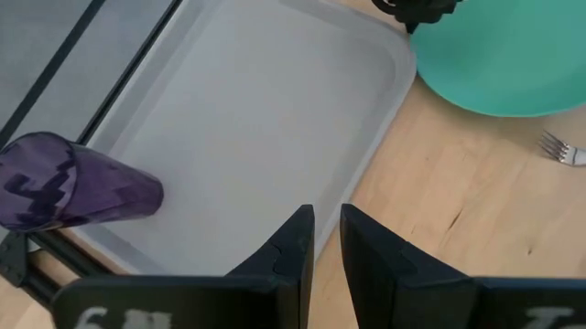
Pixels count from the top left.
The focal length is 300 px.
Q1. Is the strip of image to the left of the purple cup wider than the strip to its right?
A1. no

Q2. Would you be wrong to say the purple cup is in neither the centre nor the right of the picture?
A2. no

